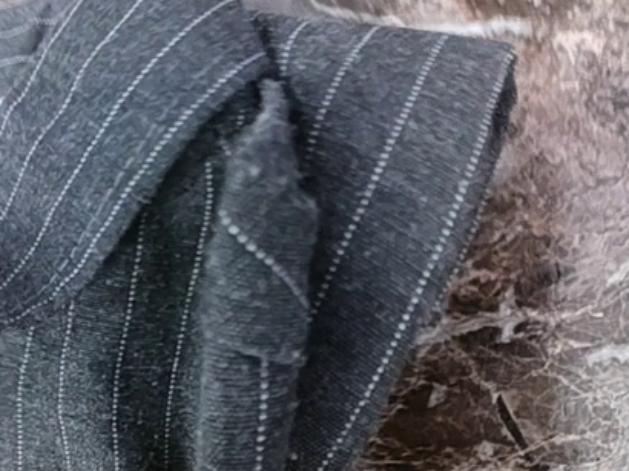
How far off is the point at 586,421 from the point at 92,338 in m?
0.128

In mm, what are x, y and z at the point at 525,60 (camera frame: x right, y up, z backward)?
(57, 45, -128)

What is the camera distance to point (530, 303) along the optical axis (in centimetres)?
12.5

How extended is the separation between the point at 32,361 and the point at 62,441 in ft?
0.074

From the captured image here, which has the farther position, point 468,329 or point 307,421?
point 468,329

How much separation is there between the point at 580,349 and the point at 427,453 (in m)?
0.048

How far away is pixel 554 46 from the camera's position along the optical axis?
12.6 cm

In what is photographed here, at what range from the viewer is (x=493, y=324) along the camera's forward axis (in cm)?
12.6

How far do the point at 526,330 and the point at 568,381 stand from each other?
0.060ft

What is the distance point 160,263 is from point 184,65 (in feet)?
0.151

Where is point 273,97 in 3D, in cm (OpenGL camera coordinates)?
(-0.8, 2.7, -10.2)

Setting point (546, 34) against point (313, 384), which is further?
point (546, 34)

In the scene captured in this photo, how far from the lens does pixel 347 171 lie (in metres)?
0.100

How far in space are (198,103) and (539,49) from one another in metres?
0.091

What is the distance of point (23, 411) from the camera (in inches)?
4.76

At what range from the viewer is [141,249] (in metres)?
0.117

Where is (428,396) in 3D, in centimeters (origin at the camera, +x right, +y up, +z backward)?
(3.0, -4.0, -12.8)

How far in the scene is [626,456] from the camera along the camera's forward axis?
4.65 inches

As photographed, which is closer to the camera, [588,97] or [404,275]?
[404,275]

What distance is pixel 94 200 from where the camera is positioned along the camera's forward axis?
10.5 centimetres

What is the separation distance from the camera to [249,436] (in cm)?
8.1
